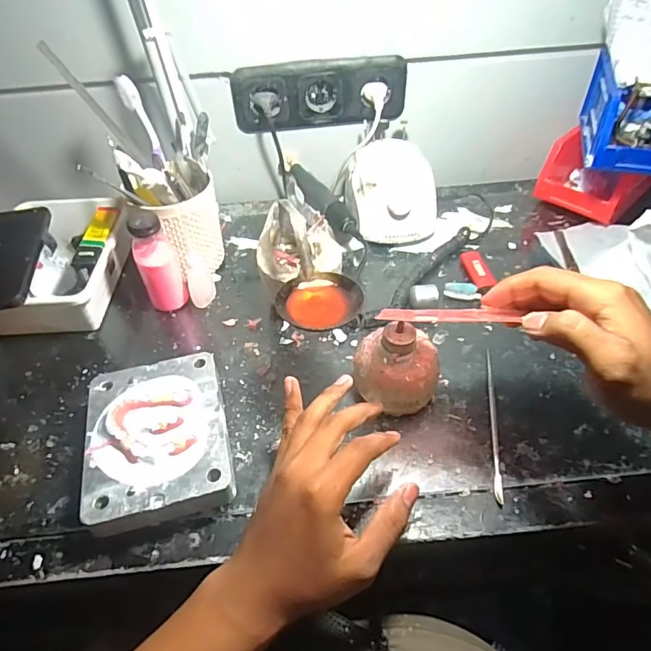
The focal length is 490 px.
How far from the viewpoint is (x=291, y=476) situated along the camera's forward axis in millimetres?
328

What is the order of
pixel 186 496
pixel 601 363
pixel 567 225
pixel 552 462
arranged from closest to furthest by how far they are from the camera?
pixel 601 363 < pixel 186 496 < pixel 552 462 < pixel 567 225

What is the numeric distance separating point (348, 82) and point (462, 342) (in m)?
0.36

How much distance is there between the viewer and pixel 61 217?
1.949 feet

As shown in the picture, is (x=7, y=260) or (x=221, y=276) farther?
(x=221, y=276)

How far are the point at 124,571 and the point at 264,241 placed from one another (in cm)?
31.4

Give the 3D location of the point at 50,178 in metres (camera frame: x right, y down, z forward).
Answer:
(-0.376, -0.201, 0.668)

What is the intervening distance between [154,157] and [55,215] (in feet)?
0.53

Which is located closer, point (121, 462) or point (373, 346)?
point (121, 462)

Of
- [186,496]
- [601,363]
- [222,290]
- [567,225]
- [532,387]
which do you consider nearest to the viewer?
[601,363]

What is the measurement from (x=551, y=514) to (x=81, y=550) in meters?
0.36

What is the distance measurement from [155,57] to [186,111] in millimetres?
61

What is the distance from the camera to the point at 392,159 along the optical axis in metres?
0.61

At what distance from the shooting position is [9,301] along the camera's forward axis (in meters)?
0.46

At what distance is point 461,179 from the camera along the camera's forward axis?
0.73 metres

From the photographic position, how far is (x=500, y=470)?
0.40 metres

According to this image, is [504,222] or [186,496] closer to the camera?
[186,496]

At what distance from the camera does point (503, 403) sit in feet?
1.47

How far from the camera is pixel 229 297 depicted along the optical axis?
0.56 m

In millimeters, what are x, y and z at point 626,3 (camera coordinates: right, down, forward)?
(337, -361, 545)

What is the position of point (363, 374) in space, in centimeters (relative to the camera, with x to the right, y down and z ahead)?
(3.4, 4.3, 43.1)

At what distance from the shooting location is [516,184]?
70.1cm

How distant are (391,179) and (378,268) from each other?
11.1 centimetres
